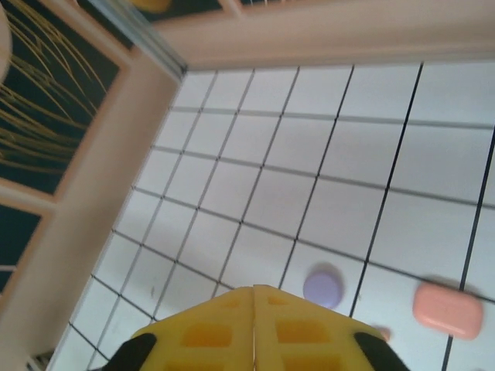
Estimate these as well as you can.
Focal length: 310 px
Quick one: down or up in the image to get the gripper clear of the salmon-pink charging case at (x=452, y=312)?
(a) down (b) up
-> b
Across the image, toward the salmon-pink charging case at (x=452, y=312), which way does the purple disc need to go? Left or right?
(a) right (b) left
-> a
